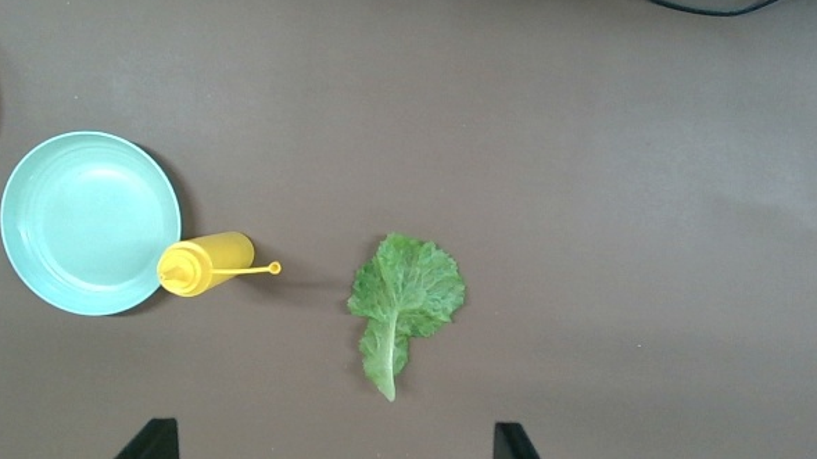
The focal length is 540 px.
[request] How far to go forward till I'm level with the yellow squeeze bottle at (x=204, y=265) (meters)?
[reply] 0.293 m
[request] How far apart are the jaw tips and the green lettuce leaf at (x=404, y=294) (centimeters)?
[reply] 41.3 cm
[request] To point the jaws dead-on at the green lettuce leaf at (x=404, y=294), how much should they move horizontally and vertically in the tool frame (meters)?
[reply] 0.044 m to the right; 0.047 m down
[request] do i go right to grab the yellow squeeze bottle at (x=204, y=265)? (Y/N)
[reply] N
